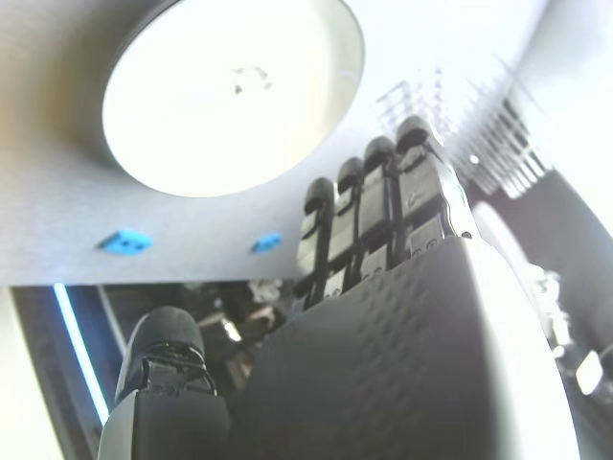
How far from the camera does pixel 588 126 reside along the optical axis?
0.429m

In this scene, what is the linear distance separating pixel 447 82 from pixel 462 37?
0.069 metres

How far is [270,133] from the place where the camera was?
0.296m

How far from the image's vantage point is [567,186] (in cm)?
53.7

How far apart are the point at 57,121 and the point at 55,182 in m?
0.056

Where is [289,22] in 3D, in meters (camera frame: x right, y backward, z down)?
(-0.025, -0.205, -0.145)

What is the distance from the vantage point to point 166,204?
30.8 centimetres

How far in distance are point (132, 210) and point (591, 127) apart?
0.575 meters

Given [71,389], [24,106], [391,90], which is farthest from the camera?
[71,389]

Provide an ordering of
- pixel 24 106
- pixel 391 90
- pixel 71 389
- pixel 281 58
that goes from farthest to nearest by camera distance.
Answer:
pixel 71 389
pixel 391 90
pixel 281 58
pixel 24 106

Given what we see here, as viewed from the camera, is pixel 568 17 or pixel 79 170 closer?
pixel 79 170

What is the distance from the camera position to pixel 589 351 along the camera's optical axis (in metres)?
0.538

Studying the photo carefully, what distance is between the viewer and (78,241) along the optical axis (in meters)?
0.284

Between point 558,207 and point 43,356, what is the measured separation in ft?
2.878

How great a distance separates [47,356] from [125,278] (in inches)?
8.86

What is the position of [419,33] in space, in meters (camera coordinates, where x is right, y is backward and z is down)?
(0.081, -0.279, -0.189)

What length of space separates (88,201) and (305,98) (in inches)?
7.76

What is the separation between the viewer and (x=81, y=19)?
14.5 cm

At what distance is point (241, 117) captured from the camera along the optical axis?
0.259 m

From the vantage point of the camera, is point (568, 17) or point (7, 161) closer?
point (7, 161)

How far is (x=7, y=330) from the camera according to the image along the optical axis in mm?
450

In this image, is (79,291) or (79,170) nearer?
(79,170)

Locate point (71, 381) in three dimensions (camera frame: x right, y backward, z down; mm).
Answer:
(-390, -471, 209)
